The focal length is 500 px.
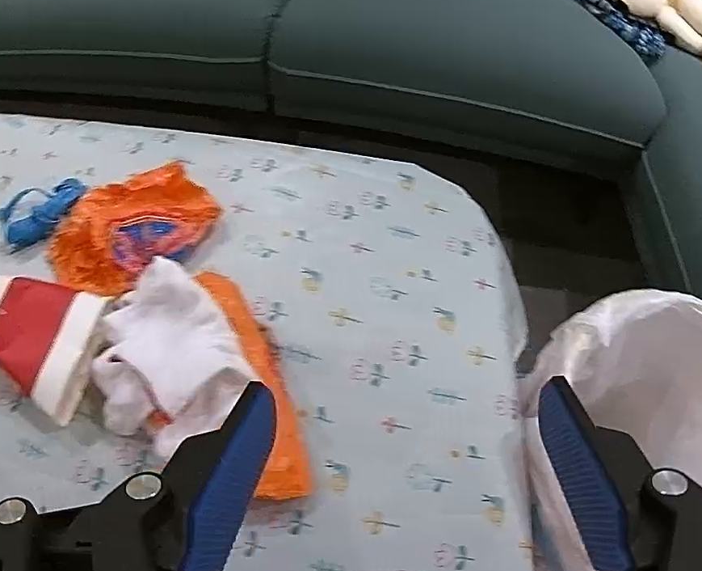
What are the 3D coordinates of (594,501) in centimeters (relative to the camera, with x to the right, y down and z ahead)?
(4.6, 4.3, 8.1)

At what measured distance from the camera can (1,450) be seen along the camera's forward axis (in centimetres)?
24.6

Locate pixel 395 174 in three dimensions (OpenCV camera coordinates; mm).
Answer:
(38, -96, 424)

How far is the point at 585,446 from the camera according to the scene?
0.089 metres

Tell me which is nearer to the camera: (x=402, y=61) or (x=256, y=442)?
(x=256, y=442)

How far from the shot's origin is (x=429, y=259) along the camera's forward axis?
1.239 feet

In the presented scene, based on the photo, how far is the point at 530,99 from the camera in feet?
2.384

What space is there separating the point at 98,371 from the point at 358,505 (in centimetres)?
16.9

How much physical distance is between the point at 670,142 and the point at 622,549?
0.867m

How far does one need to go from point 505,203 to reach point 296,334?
2.802 ft

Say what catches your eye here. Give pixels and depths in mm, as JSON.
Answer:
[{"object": "blue scrap", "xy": [35, 211], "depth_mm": 323}, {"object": "long orange packet", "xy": [289, 461], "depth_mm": 260}, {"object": "teal corner sofa", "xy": [403, 37], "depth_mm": 691}, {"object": "crumpled white tissue", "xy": [173, 353], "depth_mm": 256}, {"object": "flowered cloth", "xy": [387, 296], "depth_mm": 354}, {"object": "orange wrapper", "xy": [136, 227], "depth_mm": 339}]

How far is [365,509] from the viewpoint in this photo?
27.0 cm

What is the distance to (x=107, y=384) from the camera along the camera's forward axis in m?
0.261

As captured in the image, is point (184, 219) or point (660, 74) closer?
point (184, 219)

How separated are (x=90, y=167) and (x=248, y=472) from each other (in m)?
0.368

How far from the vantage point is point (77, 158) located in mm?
381

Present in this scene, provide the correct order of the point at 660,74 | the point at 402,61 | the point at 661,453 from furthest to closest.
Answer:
the point at 660,74, the point at 402,61, the point at 661,453

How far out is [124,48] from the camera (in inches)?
26.87
